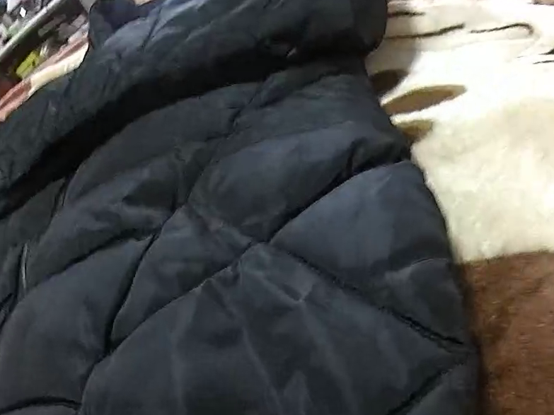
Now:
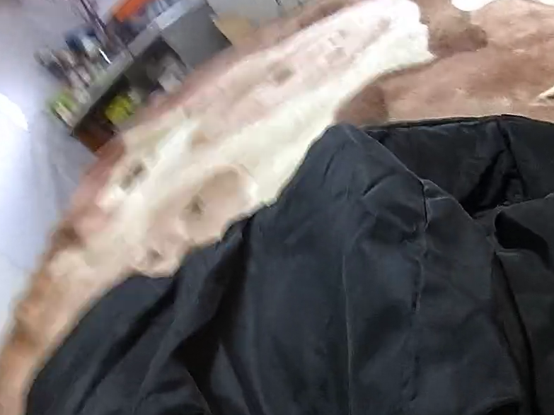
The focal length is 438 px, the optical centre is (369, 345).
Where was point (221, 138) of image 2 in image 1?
hidden
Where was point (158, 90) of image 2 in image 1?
[65, 44]
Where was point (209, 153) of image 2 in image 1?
hidden
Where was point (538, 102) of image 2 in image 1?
hidden
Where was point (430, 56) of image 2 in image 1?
out of view
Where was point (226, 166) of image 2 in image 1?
hidden
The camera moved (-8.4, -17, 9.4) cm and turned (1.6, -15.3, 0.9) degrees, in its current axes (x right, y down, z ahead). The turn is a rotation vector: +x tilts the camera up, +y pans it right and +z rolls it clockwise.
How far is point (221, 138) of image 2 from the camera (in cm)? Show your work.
Same point in image 1: hidden, so can't triangulate
Depth ≈ 57.2 cm
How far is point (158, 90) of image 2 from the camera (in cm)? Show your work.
Same point in image 1: (65, 44)
Lens distortion: too large to triangulate
Depth ≈ 142.2 cm
